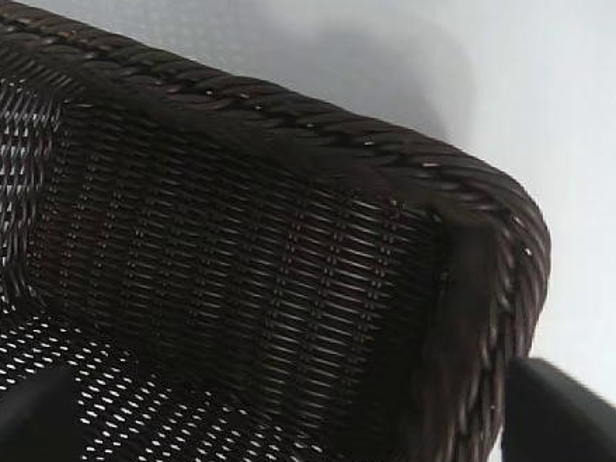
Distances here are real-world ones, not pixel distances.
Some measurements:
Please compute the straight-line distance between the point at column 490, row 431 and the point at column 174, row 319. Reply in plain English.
From the point at column 490, row 431 to the point at column 174, row 319 it is 18.4 centimetres.
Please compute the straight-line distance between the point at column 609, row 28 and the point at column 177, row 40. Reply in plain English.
From the point at column 609, row 28 to the point at column 177, row 40 it is 19.6 centimetres.
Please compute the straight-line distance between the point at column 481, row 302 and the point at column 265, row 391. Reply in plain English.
From the point at column 481, row 302 to the point at column 265, row 391 it is 14.3 centimetres.
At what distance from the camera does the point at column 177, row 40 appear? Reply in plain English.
From the viewpoint of this photo, the point at column 177, row 40 is 35.5 centimetres away.
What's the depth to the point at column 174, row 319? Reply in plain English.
The camera is separated from the point at column 174, row 319 by 35.7 centimetres.
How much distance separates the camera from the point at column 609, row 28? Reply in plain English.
Looking through the camera, the point at column 609, row 28 is about 30.5 centimetres away.
